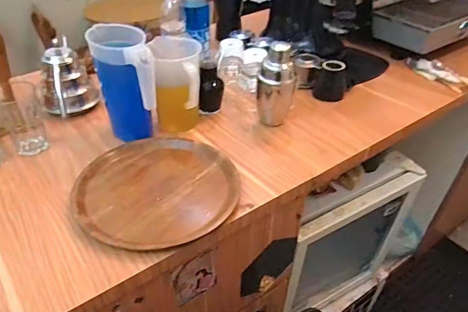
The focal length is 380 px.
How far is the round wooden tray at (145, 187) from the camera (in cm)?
69.5
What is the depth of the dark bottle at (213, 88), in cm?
86.5
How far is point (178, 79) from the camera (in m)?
0.750
